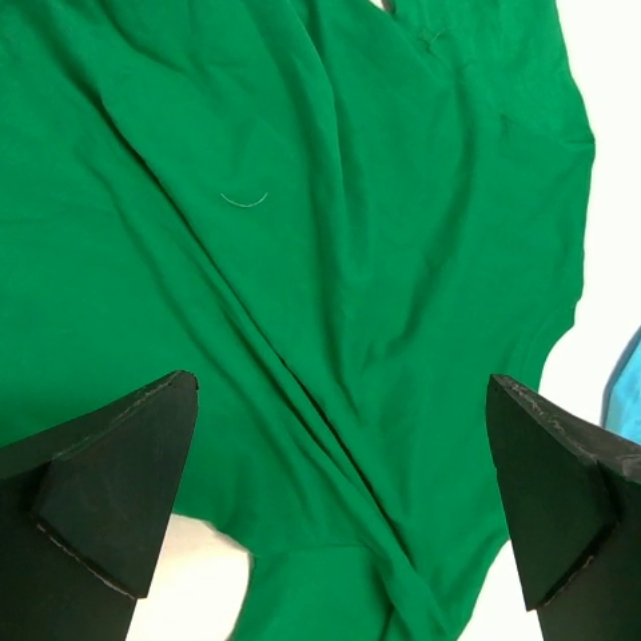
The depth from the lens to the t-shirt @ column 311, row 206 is 12 inches.
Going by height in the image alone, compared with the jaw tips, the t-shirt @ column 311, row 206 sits higher.
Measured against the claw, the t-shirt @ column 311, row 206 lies left.
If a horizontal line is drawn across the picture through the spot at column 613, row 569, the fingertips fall above it.
